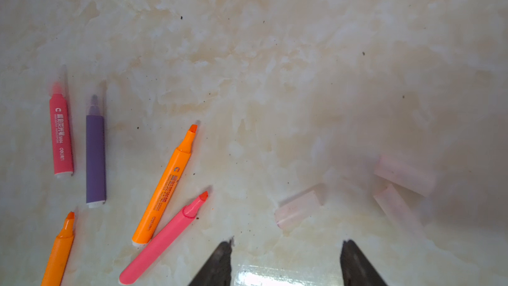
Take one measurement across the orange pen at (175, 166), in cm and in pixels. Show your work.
True span ≈ 11.9 cm
Opposite edges: (139, 243), (196, 125)
Span in pixels = √((196 - 139)² + (243 - 125)²) = 131 px
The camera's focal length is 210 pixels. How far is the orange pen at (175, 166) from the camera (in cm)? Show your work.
Depth = focal length · true span / span in pixels = 210 · 11.9 / 131 = 19.1 cm
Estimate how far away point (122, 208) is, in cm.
23.0
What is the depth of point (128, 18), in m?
0.263
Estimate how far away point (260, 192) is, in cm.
18.4
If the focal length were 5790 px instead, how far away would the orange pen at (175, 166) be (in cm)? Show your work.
Depth = focal length · true span / span in pixels = 5790 · 11.9 / 131 = 526.0 cm
